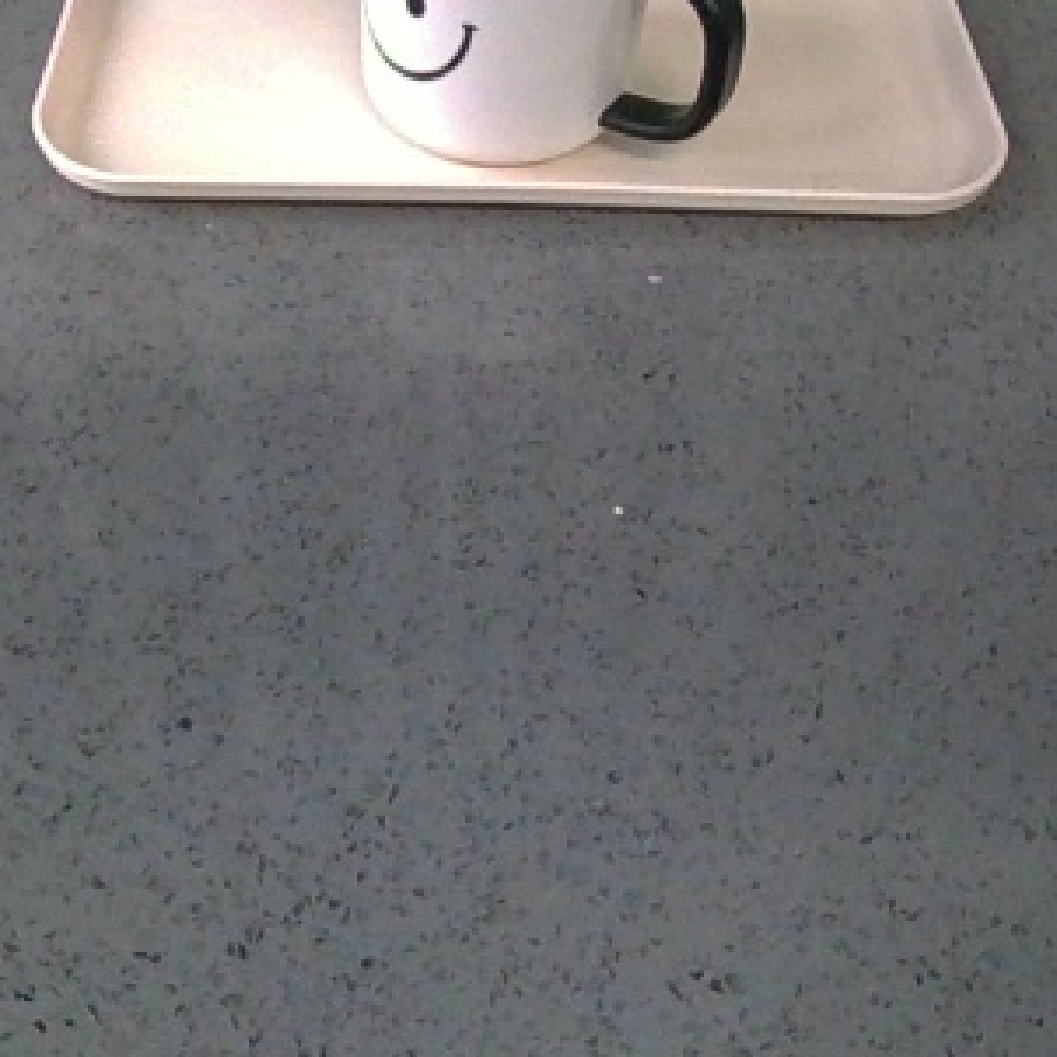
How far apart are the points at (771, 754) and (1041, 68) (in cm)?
29.2
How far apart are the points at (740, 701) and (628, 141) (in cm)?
19.5
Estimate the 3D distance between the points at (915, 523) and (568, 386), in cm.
9.9
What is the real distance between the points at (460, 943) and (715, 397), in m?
0.166
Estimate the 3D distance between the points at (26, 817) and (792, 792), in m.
0.174
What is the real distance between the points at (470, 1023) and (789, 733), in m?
0.100
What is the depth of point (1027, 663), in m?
0.334
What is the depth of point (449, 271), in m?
0.417
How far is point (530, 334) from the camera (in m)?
0.400
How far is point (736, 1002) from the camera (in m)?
0.283
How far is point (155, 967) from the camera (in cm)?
28.7
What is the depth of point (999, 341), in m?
0.401
